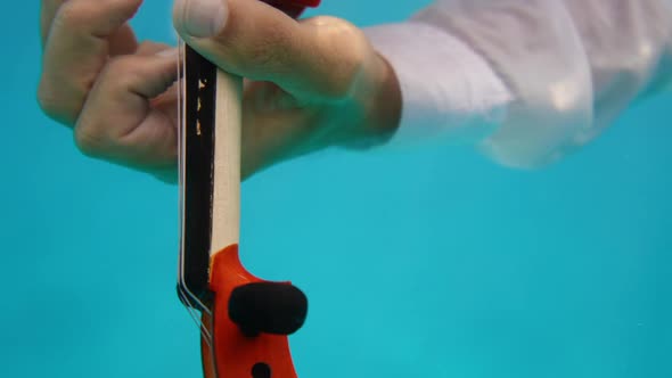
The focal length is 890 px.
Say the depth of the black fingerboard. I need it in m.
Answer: 0.335 m
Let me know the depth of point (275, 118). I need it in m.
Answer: 0.416 m
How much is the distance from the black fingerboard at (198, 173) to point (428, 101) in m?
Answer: 0.182 m
